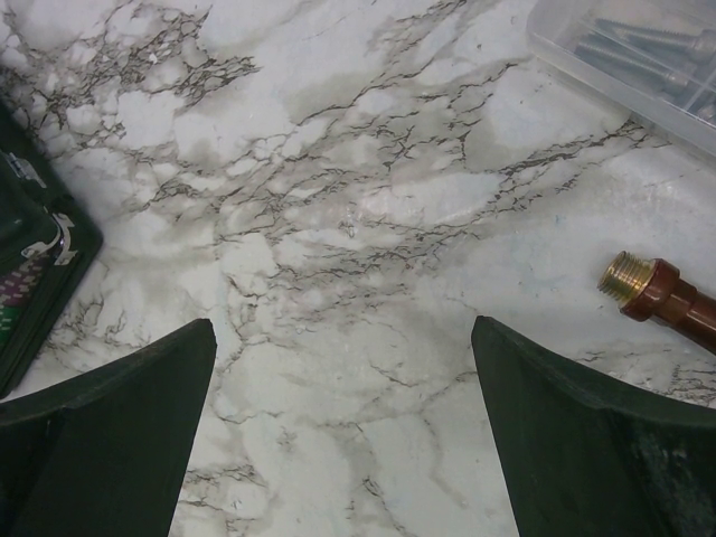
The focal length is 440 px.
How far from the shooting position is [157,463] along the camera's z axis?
0.11 m

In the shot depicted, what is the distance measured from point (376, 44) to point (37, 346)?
36.4 centimetres

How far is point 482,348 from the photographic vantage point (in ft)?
0.46

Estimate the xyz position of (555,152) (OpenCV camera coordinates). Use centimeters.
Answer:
(9.2, -5.6, 20.6)

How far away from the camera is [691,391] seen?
0.19m

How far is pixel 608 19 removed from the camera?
19.2 cm

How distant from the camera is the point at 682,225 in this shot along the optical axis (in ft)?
0.62

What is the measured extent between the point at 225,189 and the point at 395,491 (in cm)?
21.4

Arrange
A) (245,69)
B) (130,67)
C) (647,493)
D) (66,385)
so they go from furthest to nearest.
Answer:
1. (130,67)
2. (245,69)
3. (66,385)
4. (647,493)

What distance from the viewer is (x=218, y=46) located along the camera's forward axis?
280mm

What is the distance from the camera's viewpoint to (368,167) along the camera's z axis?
245mm

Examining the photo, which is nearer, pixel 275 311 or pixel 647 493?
pixel 647 493

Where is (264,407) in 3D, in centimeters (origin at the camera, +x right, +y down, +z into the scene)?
(-6.3, 9.0, 28.7)

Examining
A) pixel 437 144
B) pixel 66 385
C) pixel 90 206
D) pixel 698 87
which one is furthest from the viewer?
pixel 90 206

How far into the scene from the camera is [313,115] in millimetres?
256

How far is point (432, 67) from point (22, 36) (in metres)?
0.35

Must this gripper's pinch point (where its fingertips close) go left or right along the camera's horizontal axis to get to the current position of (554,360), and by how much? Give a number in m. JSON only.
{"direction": "right", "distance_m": 0.051}

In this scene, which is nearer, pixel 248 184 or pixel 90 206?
pixel 248 184

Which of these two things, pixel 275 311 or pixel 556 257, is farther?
pixel 275 311

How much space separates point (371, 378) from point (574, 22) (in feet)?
0.67

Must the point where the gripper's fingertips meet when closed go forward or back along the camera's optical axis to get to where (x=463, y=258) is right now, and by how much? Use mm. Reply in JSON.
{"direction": "forward", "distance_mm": 79}

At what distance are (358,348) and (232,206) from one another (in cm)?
12.3

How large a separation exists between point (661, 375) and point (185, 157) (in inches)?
11.89

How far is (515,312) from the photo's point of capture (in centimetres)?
21.9

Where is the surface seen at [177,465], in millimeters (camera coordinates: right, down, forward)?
(-50, 53, 118)

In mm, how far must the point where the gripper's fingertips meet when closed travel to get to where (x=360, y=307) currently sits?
105

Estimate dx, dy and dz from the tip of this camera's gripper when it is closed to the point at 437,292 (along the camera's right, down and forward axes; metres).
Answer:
(0.047, -0.008, 0.086)
